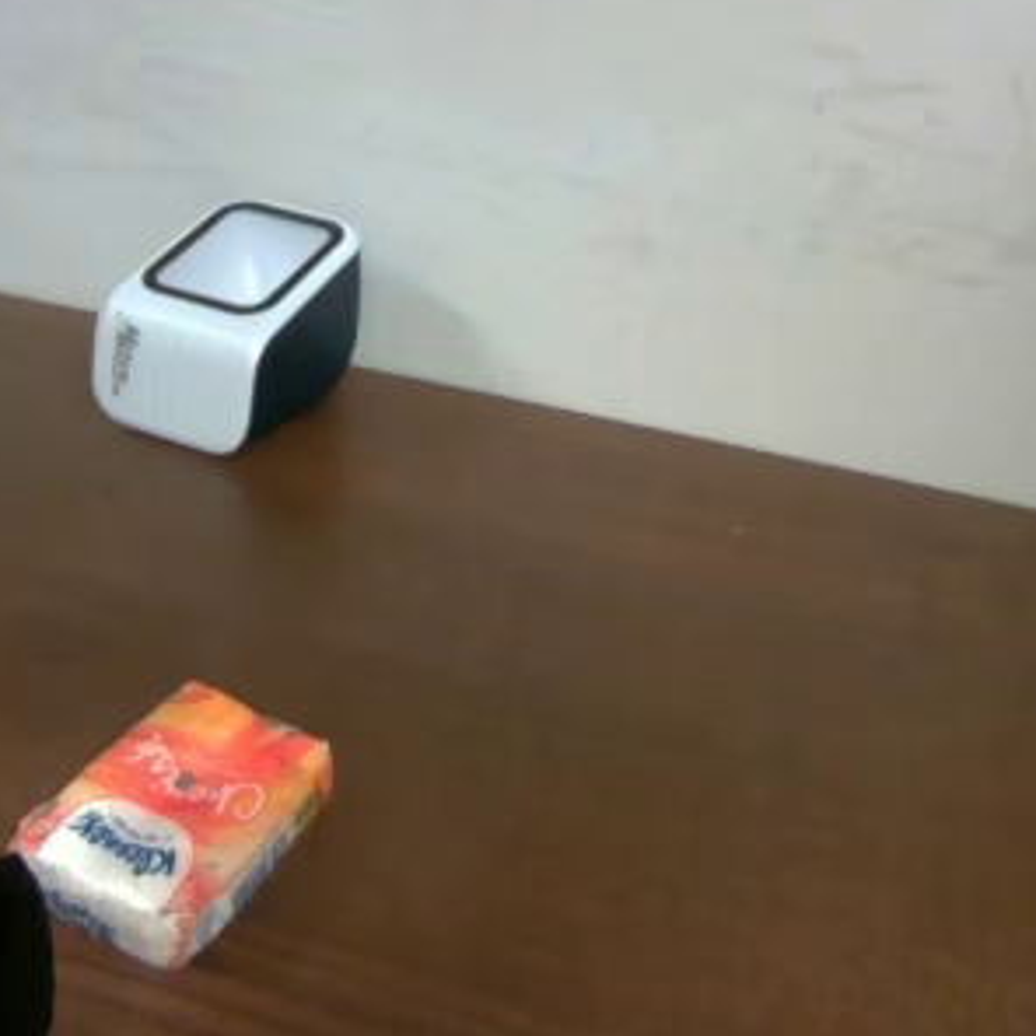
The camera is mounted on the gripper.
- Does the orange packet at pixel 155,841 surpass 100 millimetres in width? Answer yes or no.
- no
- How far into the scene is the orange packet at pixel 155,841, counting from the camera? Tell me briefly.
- In this image, the depth of the orange packet at pixel 155,841 is roughly 292 millimetres.
